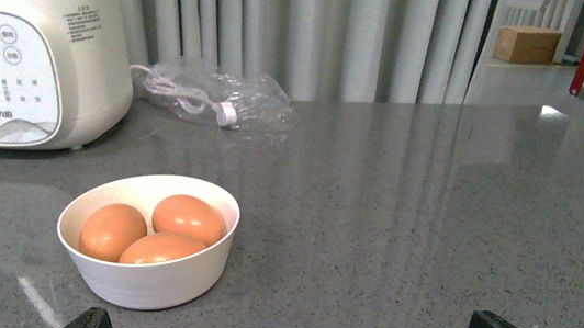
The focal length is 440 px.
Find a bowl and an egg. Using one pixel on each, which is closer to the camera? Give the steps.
Bowl: pixel (163, 284), depth: about 25.7 cm
Egg: pixel (180, 213), depth: about 30.7 cm
Comparison: 25.7 < 30.7
Closer to the camera: bowl
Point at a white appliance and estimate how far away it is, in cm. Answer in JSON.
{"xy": [14, 37], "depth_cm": 40.7}
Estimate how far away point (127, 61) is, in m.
0.562
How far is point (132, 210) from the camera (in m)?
0.311
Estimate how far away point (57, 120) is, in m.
0.448
